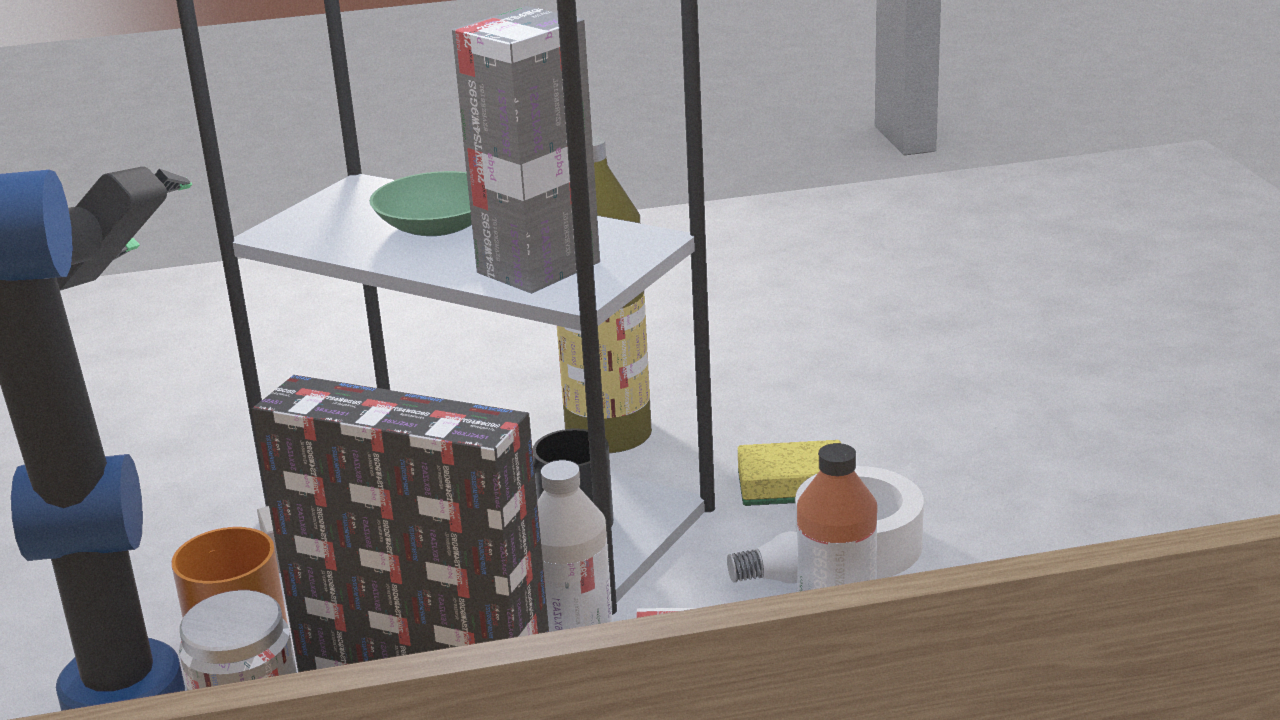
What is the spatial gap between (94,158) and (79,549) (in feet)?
11.44

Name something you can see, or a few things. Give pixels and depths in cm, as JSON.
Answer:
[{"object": "bottle", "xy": [836, 524], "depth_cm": 134.7}, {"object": "bowl", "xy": [425, 203], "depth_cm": 153.4}]

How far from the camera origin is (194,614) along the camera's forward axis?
1.24 meters

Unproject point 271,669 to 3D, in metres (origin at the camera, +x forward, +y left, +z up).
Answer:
(1.226, 0.265, -0.223)

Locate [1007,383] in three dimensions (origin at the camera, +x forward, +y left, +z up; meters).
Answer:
(1.774, -0.383, -0.024)

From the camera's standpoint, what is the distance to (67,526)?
125.0 centimetres

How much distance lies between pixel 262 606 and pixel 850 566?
46.1cm

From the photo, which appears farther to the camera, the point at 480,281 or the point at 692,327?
the point at 692,327

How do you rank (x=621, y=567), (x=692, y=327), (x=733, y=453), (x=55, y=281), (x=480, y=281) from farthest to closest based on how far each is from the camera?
(x=692, y=327)
(x=733, y=453)
(x=621, y=567)
(x=480, y=281)
(x=55, y=281)

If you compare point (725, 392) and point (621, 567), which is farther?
point (725, 392)

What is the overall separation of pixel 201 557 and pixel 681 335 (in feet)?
2.25

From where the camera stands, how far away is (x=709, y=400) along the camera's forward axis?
1529 mm

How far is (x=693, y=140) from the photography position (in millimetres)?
1414

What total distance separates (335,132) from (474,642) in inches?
139.35

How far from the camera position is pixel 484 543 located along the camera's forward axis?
119.8cm

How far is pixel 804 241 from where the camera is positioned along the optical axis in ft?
6.99

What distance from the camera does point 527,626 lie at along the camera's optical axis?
4.096 ft

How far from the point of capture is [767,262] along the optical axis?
2.08m
